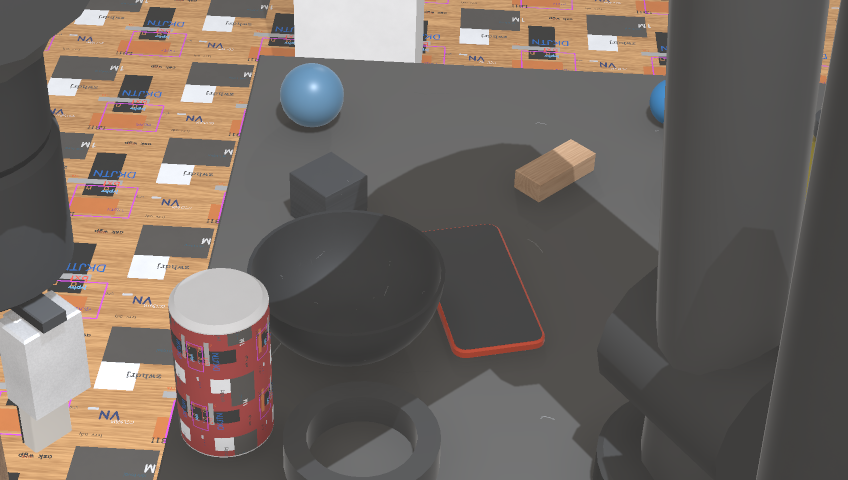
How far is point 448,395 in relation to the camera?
1.142 metres

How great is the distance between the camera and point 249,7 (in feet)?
10.924

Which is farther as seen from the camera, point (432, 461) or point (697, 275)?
point (432, 461)

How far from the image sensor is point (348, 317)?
1199mm

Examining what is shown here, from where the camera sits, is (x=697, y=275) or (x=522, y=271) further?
(x=522, y=271)

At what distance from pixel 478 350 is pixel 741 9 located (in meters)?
0.457

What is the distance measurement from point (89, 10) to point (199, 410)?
238.5cm

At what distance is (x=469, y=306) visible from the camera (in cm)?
120.7

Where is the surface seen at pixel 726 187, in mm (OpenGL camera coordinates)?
(164, 28, -851)

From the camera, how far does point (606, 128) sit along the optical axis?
141.8 centimetres

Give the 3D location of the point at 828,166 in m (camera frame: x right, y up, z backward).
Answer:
(0.173, 0.031, -0.671)

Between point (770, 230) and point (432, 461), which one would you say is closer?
point (770, 230)

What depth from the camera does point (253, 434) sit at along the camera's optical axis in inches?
42.47

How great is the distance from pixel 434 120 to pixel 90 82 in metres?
1.804

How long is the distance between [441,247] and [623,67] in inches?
78.58

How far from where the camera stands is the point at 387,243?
1.212 meters

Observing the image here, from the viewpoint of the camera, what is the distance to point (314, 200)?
1265mm
